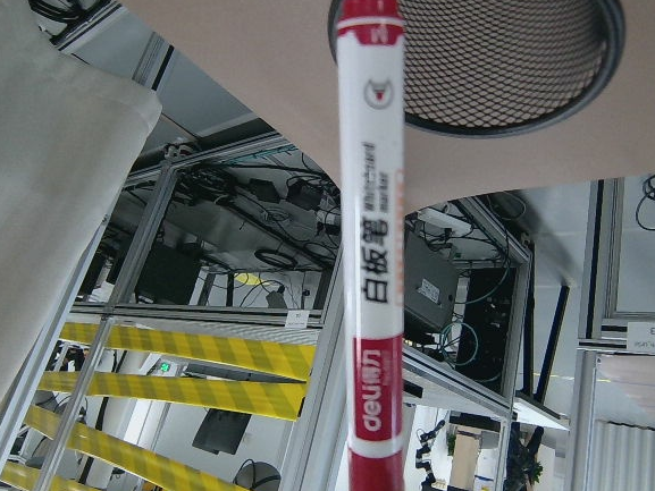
Question: Along the viewing direction, how far away is the spot at (385, 259) in m? Roughly is fine.
Answer: 0.12

Question: What's the camera depth reading for the spot at (597, 174) in m? Roughly is fine.
Answer: 0.39

Question: I'm wondering how far the spot at (359, 403) is from the spot at (597, 174). Use m. Roughly is fine.
Answer: 0.34

Question: How far does the camera sit from the spot at (16, 422) in m? Roughly is fine.
Answer: 1.03

Question: closer one? the spot at (359, 403) / the spot at (426, 79)
Answer: spot at (359, 403)

Question: What's the range from the camera to the spot at (399, 197) in m? Roughly is fine.
Answer: 0.12

Question: I want to know how far the spot at (426, 79) is from the spot at (385, 259). Use m. Roughly is fine.
Answer: 0.12

